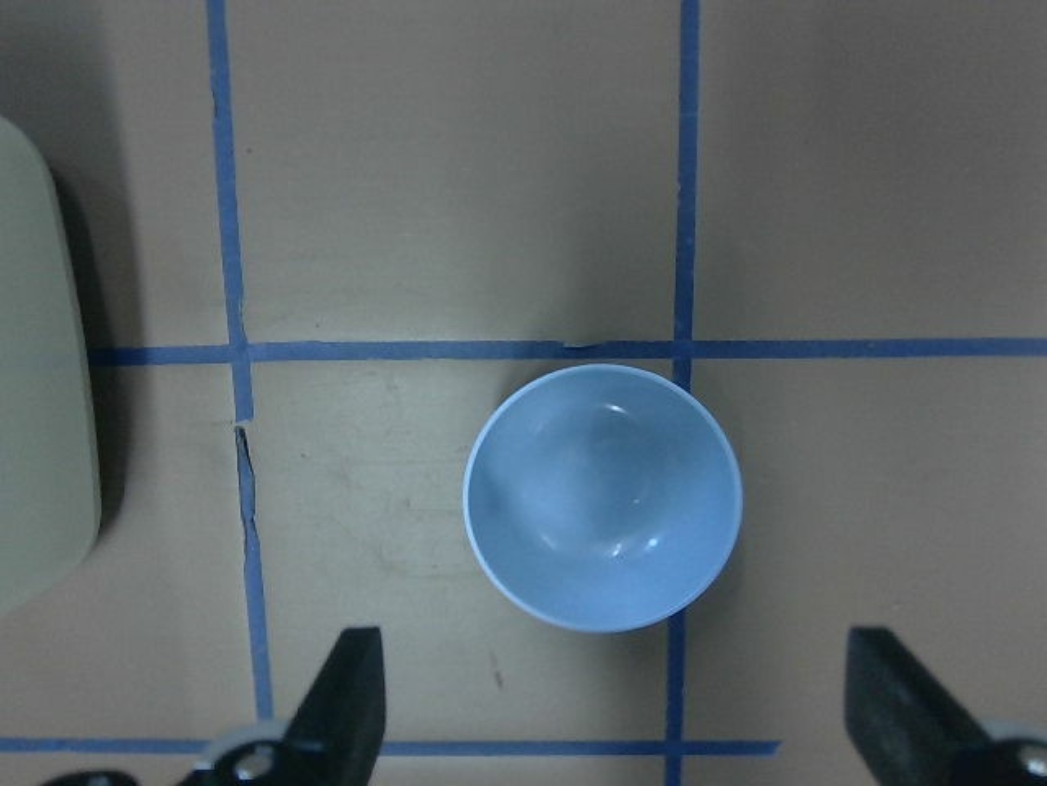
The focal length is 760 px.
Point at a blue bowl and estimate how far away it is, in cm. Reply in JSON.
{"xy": [601, 492], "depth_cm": 42.6}
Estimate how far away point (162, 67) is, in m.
0.396
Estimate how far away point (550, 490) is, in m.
0.425
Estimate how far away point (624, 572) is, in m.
0.415
